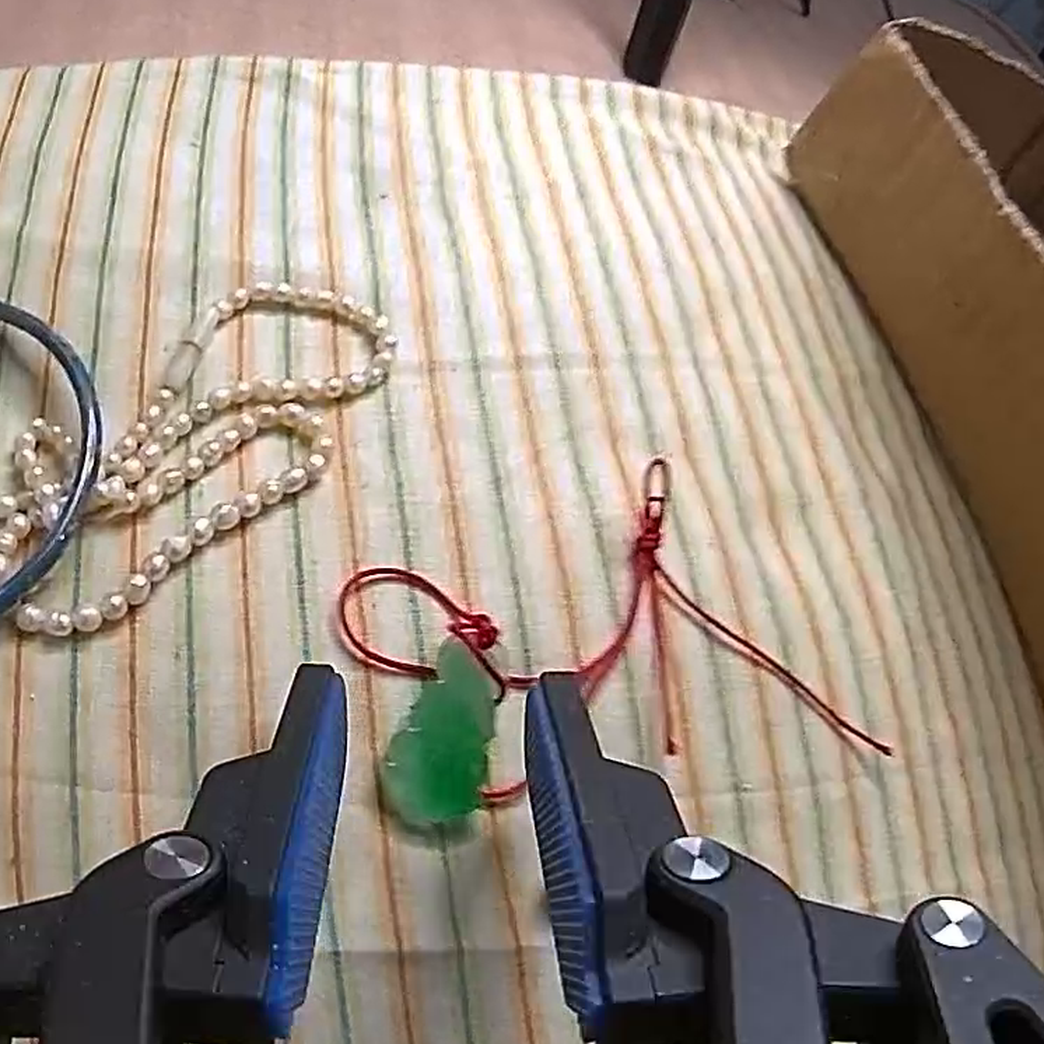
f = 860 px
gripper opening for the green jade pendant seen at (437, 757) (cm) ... 1.5
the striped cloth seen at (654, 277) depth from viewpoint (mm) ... 203
